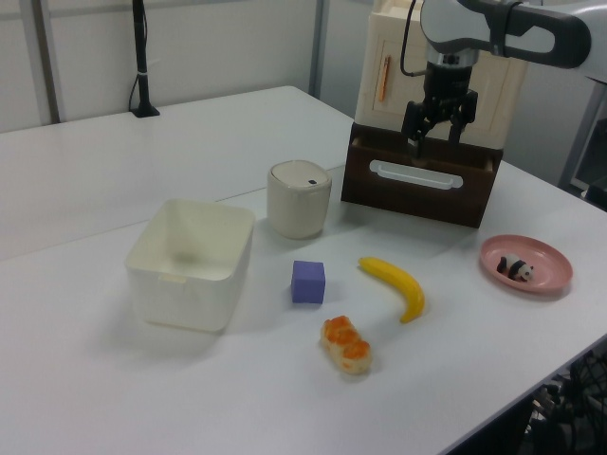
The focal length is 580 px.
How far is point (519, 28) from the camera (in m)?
0.702
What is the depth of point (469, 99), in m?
1.031
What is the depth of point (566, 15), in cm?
66.5
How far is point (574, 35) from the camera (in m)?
0.656
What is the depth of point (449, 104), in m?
1.006
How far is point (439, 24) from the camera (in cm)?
78.5
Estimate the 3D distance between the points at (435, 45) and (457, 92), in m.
0.169
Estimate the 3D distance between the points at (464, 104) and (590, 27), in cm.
40.0
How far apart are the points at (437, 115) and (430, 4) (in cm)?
24.0
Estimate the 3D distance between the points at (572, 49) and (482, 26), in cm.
12.4
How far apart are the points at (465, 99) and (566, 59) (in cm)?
35.9
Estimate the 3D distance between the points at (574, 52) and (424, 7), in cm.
22.7
